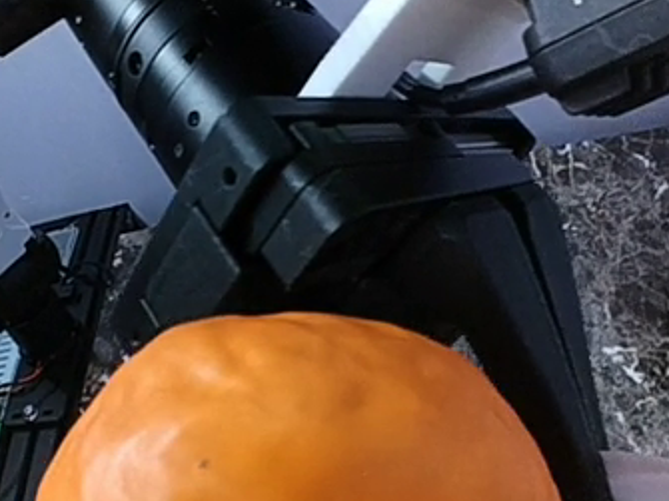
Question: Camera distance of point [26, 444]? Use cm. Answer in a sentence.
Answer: In camera coordinates, point [26, 444] has a depth of 55.7 centimeters.

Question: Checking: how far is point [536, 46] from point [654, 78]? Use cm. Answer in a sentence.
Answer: The 3D distance between point [536, 46] and point [654, 78] comes to 2.3 centimeters.

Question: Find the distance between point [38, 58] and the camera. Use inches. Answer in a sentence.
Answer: Along the camera's viewing axis, point [38, 58] is 26.6 inches out.

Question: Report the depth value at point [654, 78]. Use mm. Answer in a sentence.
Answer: Looking through the camera, point [654, 78] is about 107 millimeters away.

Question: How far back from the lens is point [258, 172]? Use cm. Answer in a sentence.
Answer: Point [258, 172] lies at roughly 10.3 centimeters from the camera.

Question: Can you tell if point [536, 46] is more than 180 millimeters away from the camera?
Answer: No.

